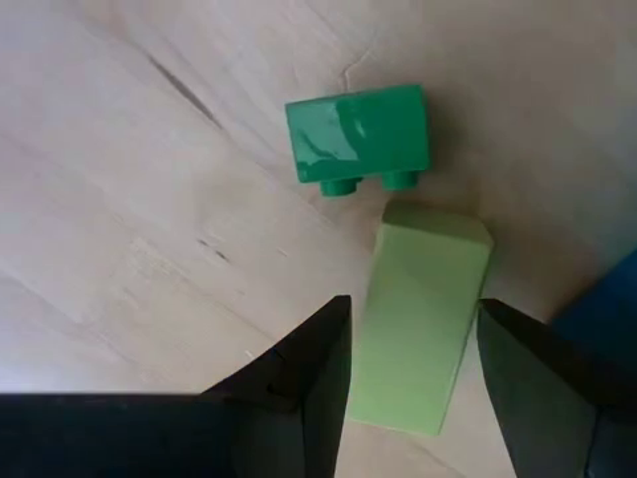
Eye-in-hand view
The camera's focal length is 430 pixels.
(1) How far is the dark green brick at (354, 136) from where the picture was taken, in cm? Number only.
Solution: 10.2
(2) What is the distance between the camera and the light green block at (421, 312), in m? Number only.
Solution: 0.115
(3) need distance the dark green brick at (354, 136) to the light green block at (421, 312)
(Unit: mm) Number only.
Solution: 49
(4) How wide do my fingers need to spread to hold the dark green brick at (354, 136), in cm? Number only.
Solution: 2.0
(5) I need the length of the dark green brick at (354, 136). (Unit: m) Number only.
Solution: 0.032
